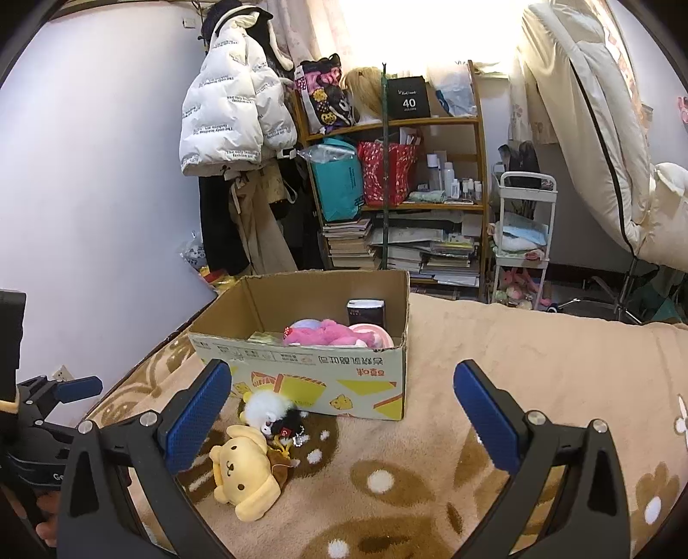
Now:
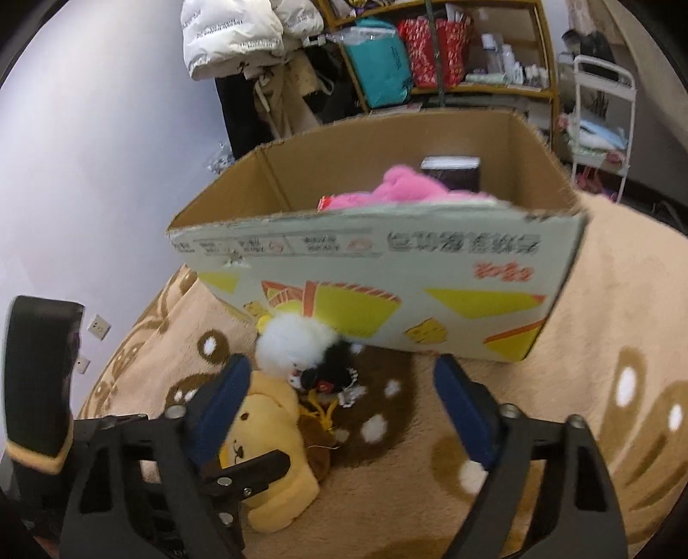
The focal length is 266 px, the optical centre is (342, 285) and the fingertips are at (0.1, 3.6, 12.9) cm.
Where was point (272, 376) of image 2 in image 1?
[251, 427]
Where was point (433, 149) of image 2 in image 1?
[356, 293]
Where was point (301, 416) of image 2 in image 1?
[269, 450]
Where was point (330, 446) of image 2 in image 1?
[287, 465]
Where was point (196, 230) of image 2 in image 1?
[218, 340]
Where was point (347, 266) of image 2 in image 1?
[300, 368]
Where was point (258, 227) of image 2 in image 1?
[258, 345]
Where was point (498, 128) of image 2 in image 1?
[396, 282]
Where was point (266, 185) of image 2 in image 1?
[246, 304]
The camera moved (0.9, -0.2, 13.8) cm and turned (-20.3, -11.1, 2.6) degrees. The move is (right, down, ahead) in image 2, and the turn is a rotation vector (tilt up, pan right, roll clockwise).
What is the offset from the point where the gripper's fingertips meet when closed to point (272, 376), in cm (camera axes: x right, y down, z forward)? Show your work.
In image 1: (251, 427)
Lens distortion: too large to triangulate
Depth by eye ≈ 17.1 cm
Right of the camera ≈ -4.8 cm
Down from the camera ≈ 6.2 cm
Offset = (right, down, depth) - fingertips = (-4.8, 6.2, 17.1) - (0.1, 3.6, 12.9) = (-4.9, 2.6, 4.2) cm
Between the fingers? no
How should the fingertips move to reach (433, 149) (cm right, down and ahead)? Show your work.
In image 1: (356, 293)
Lens distortion: too large to triangulate
Depth by eye ≈ 18.6 cm
Right of the camera ≈ 7.4 cm
Down from the camera ≈ -11.0 cm
Offset = (right, down, depth) - fingertips = (7.4, -11.0, 18.6) - (0.1, 3.6, 12.9) = (7.3, -14.6, 5.7) cm
Between the fingers? no
